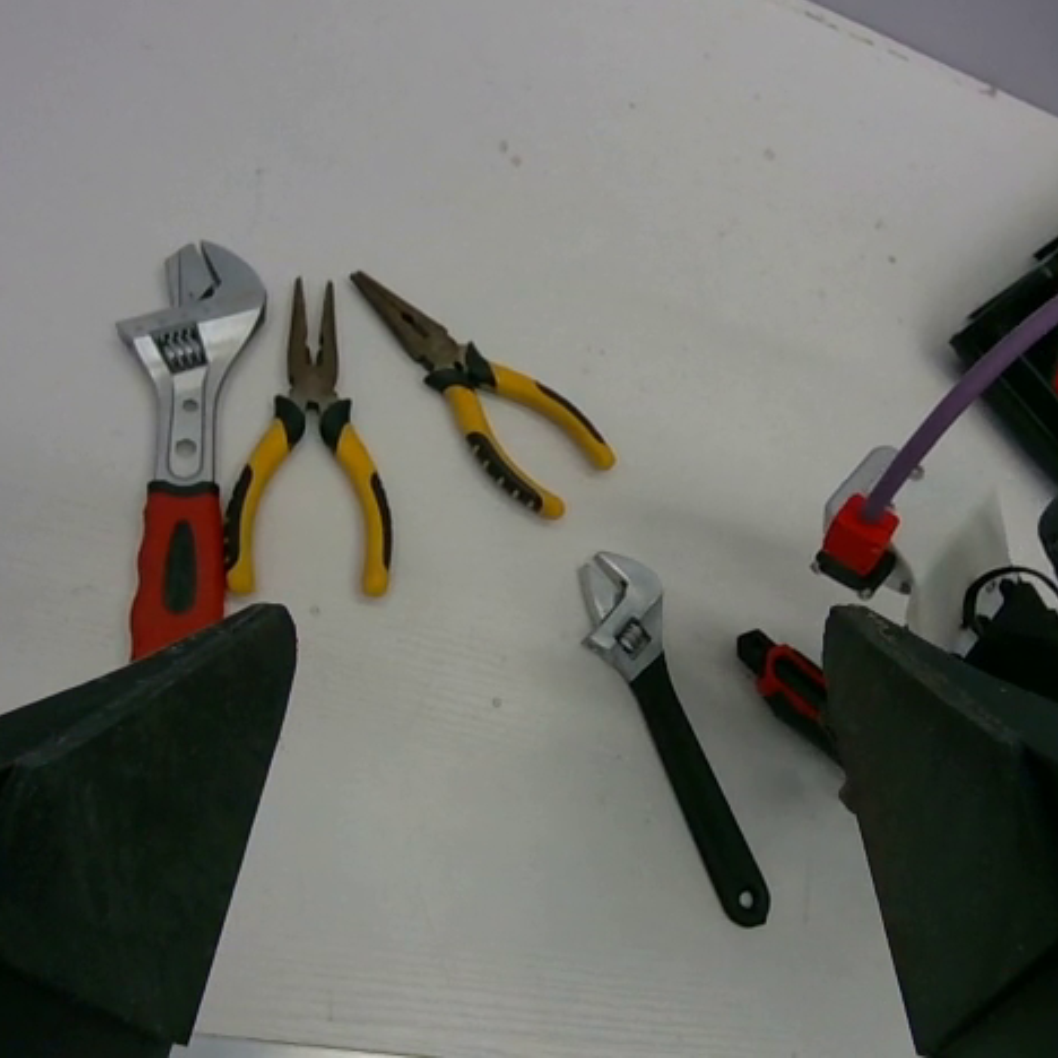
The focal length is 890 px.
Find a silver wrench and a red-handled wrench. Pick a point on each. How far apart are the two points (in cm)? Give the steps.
Silver wrench: at (622, 588), depth ~ 43.7 cm
Red-handled wrench: at (186, 344), depth ~ 40.2 cm
Difference in the image plane ~ 23.1 cm
Depth difference = 43.7 - 40.2 = 3.5 cm
Straight-line distance = sqrt(difference in the image plane**2 + depth difference**2) = sqrt(23.1**2 + 3.5**2) = 23.4 cm
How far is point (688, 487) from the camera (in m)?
0.478
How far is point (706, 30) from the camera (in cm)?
59.2
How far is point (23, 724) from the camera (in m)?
0.093
